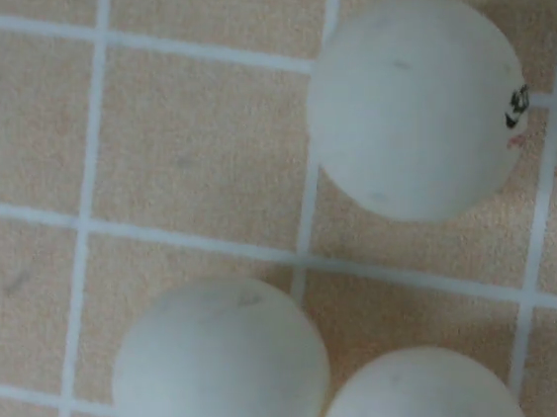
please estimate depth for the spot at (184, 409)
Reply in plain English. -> The distance from the camera to the spot at (184, 409) is 15.8 cm.
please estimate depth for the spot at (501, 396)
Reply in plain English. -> The distance from the camera to the spot at (501, 396) is 15.3 cm.
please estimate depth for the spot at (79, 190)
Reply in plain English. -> The distance from the camera to the spot at (79, 190) is 20.0 cm.
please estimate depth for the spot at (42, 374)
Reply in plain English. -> The distance from the camera to the spot at (42, 374) is 20.5 cm.
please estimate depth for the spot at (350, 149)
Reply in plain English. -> The distance from the camera to the spot at (350, 149) is 14.9 cm.
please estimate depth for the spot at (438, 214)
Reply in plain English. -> The distance from the camera to the spot at (438, 214) is 15.3 cm.
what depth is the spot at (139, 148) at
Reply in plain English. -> The camera's distance to the spot at (139, 148) comes out to 19.6 cm.
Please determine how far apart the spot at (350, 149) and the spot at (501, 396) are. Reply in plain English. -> The distance separating the spot at (350, 149) and the spot at (501, 396) is roughly 5.1 cm.
